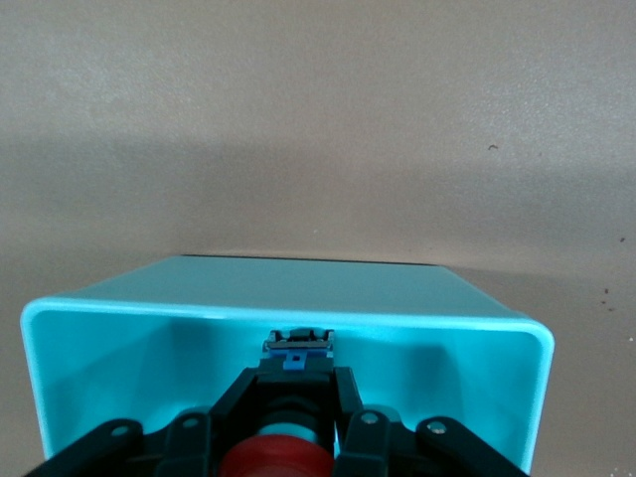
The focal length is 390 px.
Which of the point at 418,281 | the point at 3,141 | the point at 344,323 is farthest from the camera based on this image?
the point at 3,141

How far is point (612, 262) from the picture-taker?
0.535ft

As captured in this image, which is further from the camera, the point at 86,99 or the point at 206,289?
the point at 86,99

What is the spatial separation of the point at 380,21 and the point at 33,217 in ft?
0.551

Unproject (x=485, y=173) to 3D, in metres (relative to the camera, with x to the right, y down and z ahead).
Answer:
(0.067, -0.028, 0.156)

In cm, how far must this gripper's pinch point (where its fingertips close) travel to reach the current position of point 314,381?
3.8

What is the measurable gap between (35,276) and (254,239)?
4.11 inches

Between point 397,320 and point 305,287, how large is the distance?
0.035 metres

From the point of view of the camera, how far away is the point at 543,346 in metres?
0.099

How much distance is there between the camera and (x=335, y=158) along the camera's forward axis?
0.158m

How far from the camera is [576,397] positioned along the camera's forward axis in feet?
0.588

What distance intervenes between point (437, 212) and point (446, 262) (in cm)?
2.3

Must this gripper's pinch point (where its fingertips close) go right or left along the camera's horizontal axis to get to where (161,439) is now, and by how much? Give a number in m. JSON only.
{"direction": "left", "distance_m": 0.036}

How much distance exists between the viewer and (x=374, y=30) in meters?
0.145

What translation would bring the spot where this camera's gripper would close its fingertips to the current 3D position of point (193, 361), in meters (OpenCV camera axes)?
(-0.050, -0.006, 0.018)

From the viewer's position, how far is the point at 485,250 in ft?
0.539

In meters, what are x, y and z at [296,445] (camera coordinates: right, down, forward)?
(-0.007, 0.055, 0.103)

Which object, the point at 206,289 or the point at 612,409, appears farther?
the point at 612,409

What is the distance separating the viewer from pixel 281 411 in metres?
0.120

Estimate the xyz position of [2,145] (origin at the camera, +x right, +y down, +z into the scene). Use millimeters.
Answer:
(-135, -41, 162)

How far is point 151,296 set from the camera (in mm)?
112

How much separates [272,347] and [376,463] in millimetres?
74

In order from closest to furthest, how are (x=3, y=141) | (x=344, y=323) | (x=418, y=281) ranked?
1. (x=344, y=323)
2. (x=418, y=281)
3. (x=3, y=141)

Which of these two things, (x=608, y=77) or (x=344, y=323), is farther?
(x=608, y=77)

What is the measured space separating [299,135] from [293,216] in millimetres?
33

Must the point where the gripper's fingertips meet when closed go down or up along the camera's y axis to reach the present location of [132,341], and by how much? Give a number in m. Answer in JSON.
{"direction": "up", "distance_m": 0.024}

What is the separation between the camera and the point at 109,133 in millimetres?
159
